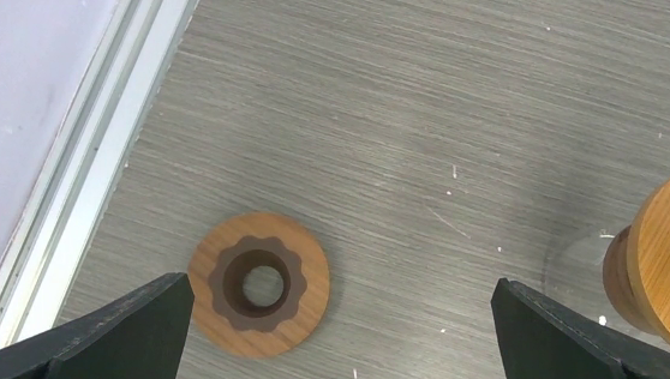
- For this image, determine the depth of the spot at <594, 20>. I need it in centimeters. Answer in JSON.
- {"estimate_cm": 42.3}
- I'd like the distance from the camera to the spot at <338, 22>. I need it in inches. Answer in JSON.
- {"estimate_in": 17.1}
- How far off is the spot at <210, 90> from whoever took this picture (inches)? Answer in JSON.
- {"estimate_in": 16.6}
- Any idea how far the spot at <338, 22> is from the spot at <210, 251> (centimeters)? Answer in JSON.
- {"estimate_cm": 21.3}
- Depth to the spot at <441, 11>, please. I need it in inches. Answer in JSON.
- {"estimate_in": 17.0}
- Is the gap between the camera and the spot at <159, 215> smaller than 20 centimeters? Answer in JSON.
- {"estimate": false}
